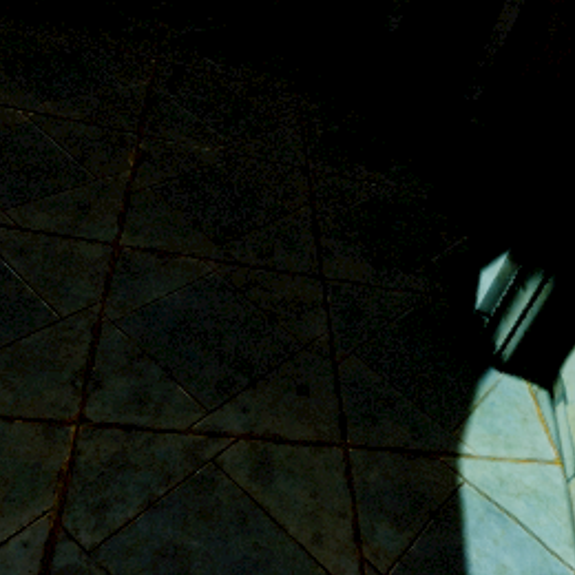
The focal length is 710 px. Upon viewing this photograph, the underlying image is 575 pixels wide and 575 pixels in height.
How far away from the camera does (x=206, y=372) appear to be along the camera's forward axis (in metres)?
2.79

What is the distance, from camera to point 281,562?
7.59ft

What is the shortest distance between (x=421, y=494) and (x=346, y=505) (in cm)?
30

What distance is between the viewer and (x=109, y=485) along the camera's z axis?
7.77 ft

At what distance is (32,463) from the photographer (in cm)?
236

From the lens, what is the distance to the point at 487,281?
3.09 meters

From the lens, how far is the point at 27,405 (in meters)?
2.51

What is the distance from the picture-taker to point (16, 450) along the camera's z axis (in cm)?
238

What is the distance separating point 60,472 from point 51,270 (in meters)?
0.92

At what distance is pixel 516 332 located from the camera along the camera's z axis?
122 inches

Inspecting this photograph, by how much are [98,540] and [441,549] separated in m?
1.12

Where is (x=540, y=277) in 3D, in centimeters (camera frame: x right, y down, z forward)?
(109, -5, 292)

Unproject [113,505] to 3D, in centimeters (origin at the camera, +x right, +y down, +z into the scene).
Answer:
(-51, 65, 232)

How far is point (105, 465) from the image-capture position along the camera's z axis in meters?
2.42

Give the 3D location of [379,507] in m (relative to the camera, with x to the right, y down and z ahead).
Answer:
(0.34, 0.76, 2.54)
